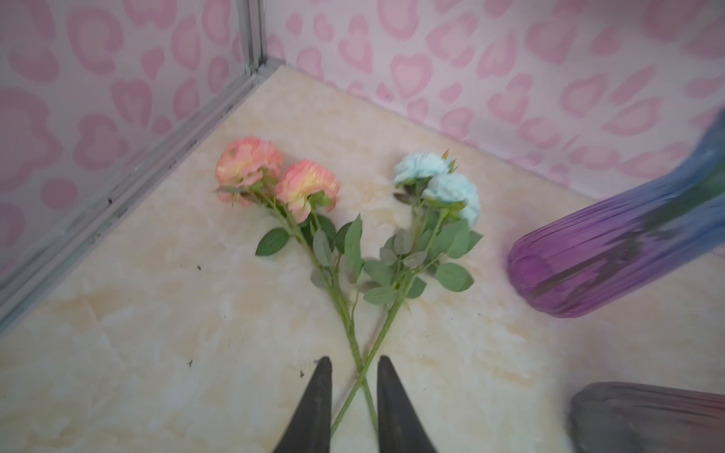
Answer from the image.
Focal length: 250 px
Query: Should the gripper head left in the camera's view if it wants to get sideways closer to the pale blue spray seen at (443, 184)?
(a) yes (b) no
Result: (b) no
Query: Suppose someone rolled the coral spray seen at (307, 184) directly at the pale blue spray seen at (443, 184). Would it head toward the left or right of the photo?
(a) right (b) left
Result: (a) right
